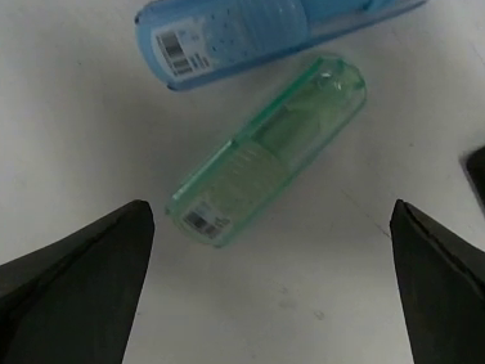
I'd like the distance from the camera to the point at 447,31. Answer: approx. 0.14 metres
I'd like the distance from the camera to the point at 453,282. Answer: approx. 0.09 metres
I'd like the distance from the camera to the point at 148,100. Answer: approx. 0.17 metres
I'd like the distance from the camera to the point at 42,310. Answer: approx. 0.09 metres
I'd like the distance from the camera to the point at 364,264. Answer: approx. 0.20 metres
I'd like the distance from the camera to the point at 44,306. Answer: approx. 0.09 metres
